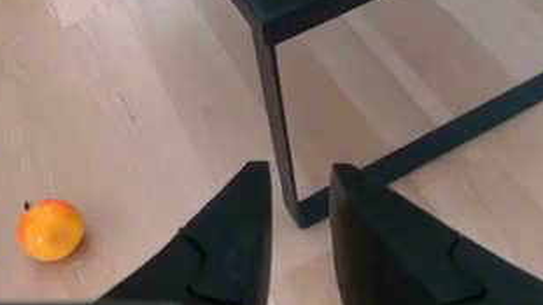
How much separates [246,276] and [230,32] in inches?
13.03

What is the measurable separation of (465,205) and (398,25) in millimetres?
133

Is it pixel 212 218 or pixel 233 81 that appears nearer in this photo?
pixel 212 218

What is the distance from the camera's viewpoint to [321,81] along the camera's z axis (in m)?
0.355

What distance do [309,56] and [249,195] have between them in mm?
287

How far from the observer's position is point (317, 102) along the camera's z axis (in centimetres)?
34.7

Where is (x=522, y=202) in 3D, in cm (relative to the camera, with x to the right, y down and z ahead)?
(13.0, 2.5, 30.2)

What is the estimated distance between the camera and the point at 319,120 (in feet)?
1.116

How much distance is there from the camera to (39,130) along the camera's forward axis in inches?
13.94

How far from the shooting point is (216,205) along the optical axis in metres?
0.086

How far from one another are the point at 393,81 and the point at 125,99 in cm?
16.9

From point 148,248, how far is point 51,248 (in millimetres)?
49

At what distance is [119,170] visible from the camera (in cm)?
33.3

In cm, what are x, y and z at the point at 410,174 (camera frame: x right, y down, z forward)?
(7.6, 1.1, 31.6)

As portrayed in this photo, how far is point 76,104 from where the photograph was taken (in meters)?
0.363

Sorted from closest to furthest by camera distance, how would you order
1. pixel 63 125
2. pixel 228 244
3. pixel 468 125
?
pixel 228 244 < pixel 468 125 < pixel 63 125

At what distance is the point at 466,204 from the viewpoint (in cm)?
30.4

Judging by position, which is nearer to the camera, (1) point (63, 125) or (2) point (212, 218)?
(2) point (212, 218)

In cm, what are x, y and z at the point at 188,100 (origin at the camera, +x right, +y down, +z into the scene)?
(-5.3, -3.3, 35.6)

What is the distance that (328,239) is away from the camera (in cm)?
30.1

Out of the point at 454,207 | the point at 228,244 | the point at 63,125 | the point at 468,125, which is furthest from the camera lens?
the point at 63,125

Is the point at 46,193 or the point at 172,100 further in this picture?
the point at 172,100

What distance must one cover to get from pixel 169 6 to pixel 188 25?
0.027 meters
